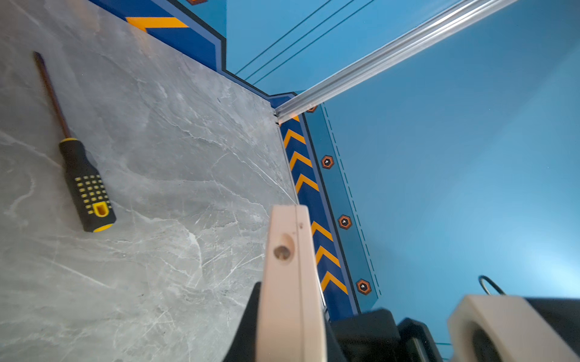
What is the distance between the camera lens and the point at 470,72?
511 mm

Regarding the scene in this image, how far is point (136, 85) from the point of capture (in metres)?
0.30

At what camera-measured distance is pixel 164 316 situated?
253mm

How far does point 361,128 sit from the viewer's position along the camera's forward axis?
0.64m

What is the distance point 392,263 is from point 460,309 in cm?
59.6

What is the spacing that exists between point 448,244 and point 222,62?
719 millimetres

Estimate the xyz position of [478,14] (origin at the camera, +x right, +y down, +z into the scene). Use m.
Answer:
(0.476, -0.370, 0.492)

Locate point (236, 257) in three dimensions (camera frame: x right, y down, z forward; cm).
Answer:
(-8.5, 13.8, 37.7)

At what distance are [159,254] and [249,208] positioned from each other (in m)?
0.20

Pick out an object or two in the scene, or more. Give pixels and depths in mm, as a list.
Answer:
- screwdriver [83, 185]: 204 mm
- remote [290, 282]: 66 mm

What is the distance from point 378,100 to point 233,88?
42.7cm

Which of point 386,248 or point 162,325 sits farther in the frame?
point 386,248

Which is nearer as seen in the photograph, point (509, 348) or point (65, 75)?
point (509, 348)

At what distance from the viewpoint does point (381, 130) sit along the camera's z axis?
614 mm

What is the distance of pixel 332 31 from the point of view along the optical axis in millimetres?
469

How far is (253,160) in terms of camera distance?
1.672 ft

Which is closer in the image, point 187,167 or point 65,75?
point 65,75

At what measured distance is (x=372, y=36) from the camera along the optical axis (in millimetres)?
521
